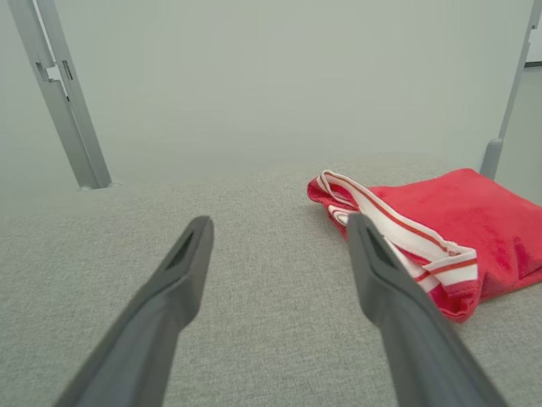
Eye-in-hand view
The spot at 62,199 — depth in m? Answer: About 0.420 m.
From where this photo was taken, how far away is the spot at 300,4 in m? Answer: About 0.634 m.
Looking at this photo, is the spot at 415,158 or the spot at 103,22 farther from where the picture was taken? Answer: The spot at 103,22.
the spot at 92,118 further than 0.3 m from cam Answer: Yep.
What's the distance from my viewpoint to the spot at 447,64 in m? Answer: About 0.733 m.
